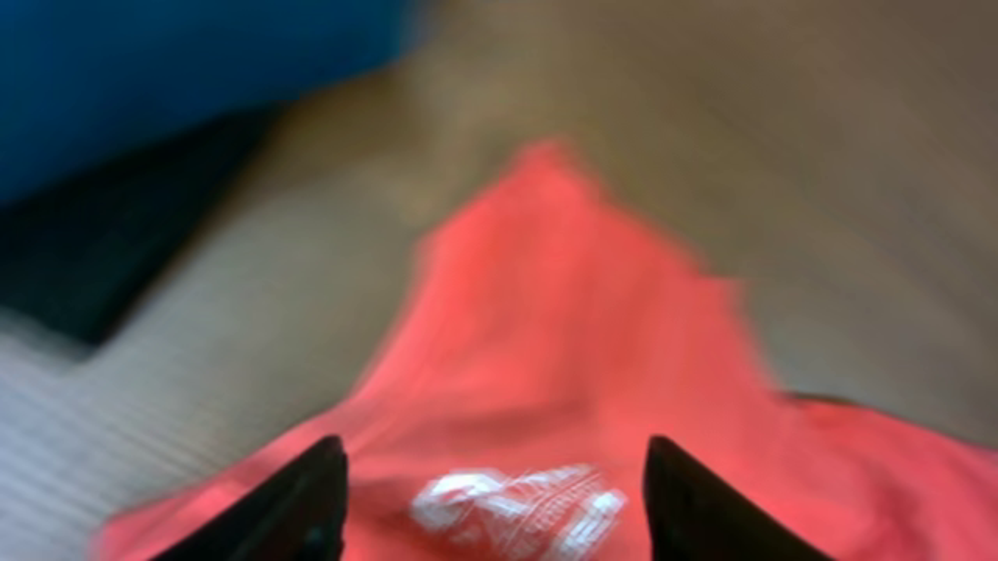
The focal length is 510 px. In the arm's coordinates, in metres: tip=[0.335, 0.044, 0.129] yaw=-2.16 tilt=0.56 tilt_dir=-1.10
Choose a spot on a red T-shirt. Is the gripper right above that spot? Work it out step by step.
Red T-shirt: pixel (569, 349)
Where the gripper would land: (406, 362)
Error right in the image ≈ 0.082 m
Error up in the image ≈ 0.004 m
Image right, in the arm's axes = (cos(yaw), sin(yaw)) = (cos(-2.16), sin(-2.16)) = (-0.556, -0.831)
Image up, in the arm's axes = (-sin(yaw), cos(yaw)) = (0.831, -0.556)
Move = error right × image right + error up × image up = 0.082 × (-0.556, -0.831) + 0.004 × (0.831, -0.556) = (-0.042, -0.070) m
Goal = tip + move = (0.335, 0.044) + (-0.042, -0.070) = (0.293, -0.026) m
Distance to move = √((-0.042)² + (-0.070)²) = 0.082 m
Lined up (within 0.02 m)? 0.082 ≥ 0.02, so no
